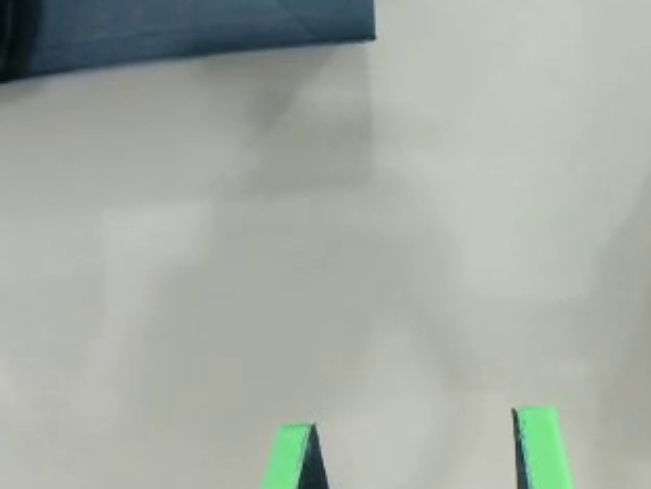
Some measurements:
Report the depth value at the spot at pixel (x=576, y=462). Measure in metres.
approximately 0.408 m

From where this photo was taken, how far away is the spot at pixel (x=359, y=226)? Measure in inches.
approximately 15.0 in

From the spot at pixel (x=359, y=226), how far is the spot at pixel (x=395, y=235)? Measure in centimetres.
approximately 1.9 cm

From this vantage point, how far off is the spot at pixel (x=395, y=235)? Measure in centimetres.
approximately 38.3 cm

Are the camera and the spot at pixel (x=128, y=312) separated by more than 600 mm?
no

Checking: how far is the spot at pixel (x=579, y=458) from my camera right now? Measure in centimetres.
approximately 40.7 cm

